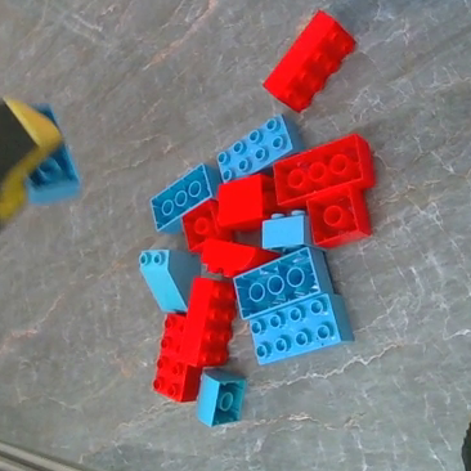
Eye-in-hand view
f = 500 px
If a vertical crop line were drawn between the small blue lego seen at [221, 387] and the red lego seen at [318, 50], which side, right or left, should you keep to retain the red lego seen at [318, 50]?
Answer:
right
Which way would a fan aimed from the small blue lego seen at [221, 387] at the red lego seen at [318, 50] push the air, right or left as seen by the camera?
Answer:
right
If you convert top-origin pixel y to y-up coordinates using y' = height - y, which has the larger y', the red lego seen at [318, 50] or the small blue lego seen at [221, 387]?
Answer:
the red lego
